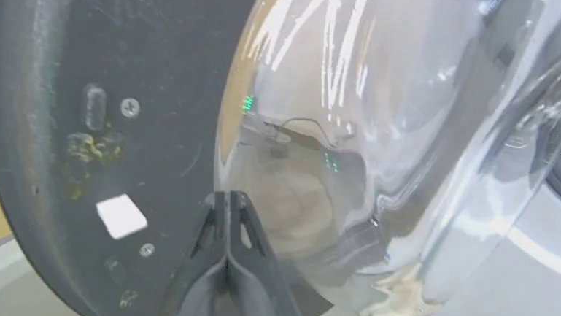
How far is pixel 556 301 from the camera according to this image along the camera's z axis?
518 mm

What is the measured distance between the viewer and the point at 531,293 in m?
0.530

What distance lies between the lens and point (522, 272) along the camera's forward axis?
1.720 feet

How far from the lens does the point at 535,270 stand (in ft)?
1.691

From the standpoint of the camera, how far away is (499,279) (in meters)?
0.544

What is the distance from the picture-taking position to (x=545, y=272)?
0.510 m

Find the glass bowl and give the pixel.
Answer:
[400, 109]
